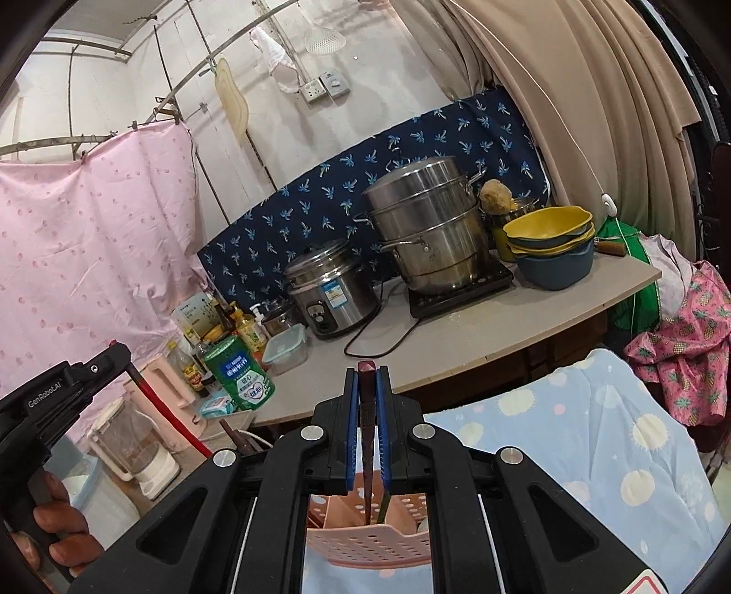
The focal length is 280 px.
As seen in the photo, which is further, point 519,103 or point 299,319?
point 299,319

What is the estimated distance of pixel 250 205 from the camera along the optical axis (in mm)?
1114

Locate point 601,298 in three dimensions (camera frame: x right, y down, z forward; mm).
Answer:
(487, -19, 443)

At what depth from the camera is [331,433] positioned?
0.257 ft

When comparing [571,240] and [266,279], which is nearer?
[571,240]

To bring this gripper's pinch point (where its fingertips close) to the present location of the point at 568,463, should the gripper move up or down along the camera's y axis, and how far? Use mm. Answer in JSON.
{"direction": "down", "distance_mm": 162}

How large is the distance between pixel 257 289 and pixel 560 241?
113.9 centimetres

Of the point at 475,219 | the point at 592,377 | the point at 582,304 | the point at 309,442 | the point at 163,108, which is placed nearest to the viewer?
the point at 309,442

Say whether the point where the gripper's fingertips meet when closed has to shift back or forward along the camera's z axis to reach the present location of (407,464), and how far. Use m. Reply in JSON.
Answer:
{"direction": "back", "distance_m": 0.063}

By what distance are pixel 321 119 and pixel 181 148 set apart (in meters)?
0.667

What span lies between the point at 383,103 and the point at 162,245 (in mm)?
1041

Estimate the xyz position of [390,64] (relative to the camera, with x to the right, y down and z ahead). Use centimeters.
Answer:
(9.3, -98.2, 82.8)

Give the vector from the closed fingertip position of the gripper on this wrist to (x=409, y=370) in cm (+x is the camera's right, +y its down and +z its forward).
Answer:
(8.5, 9.5, 44.1)

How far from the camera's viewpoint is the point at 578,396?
0.330 meters

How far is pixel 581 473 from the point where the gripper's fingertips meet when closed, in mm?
325

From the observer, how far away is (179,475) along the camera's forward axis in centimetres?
47.6

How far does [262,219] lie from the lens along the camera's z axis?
1.030m

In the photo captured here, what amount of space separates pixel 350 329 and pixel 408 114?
2.798ft

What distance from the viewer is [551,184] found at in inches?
29.45

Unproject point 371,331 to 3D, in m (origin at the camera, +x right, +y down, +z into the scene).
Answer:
(0.011, 0.071, 0.807)

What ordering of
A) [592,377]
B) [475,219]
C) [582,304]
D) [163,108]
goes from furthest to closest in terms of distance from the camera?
[163,108] > [475,219] > [582,304] > [592,377]

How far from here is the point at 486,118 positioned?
0.750 metres

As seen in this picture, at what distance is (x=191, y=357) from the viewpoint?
93.4 cm

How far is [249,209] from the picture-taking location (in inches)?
44.13

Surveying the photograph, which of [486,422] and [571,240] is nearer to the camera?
[486,422]

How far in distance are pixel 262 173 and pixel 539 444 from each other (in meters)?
1.267

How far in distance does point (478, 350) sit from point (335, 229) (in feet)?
2.325
